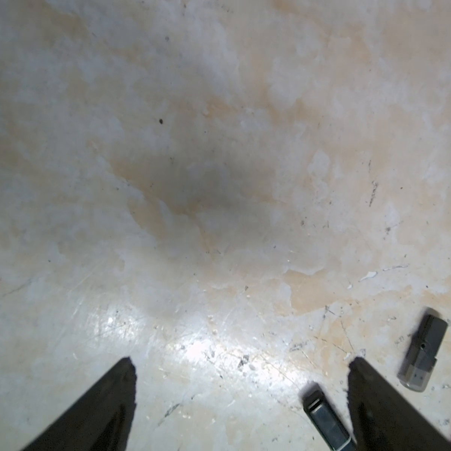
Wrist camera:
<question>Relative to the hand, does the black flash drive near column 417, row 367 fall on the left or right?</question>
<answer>right</answer>
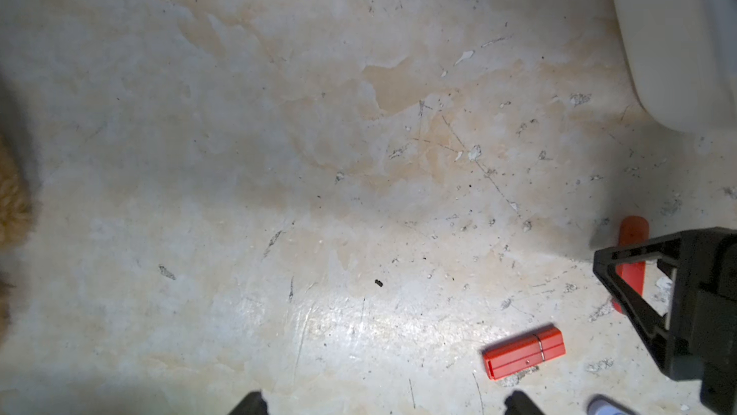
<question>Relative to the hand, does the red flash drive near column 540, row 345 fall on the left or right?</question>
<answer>right</answer>
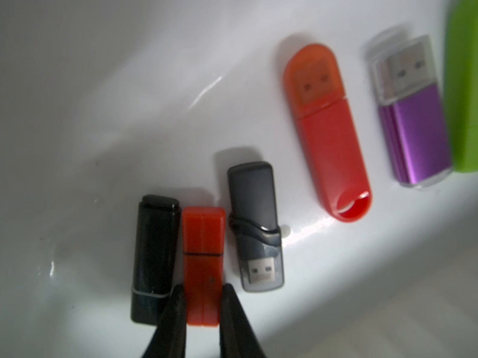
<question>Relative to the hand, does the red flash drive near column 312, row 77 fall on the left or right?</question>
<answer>right</answer>
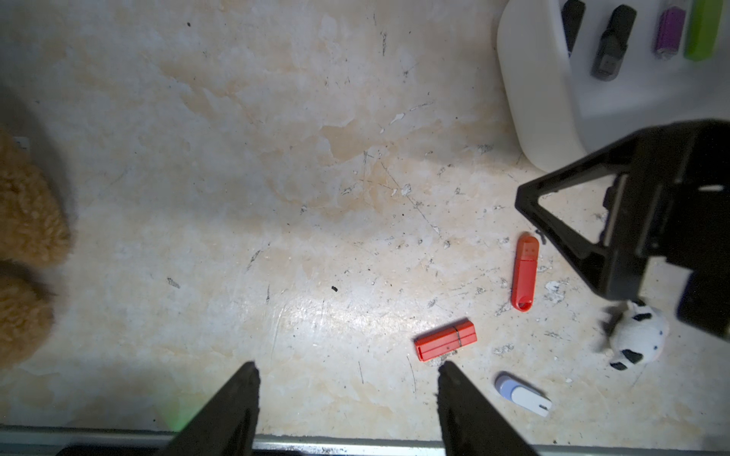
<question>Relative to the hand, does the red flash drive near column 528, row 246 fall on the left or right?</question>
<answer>right</answer>
